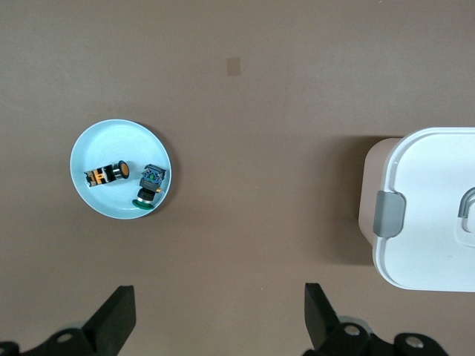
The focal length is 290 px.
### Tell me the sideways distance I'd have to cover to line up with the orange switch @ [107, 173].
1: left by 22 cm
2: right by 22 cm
1

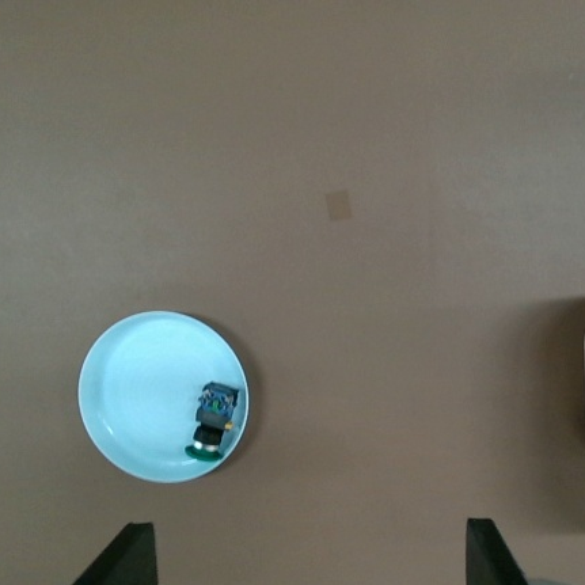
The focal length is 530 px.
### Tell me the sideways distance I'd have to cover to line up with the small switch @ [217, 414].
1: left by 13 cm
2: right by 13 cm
1

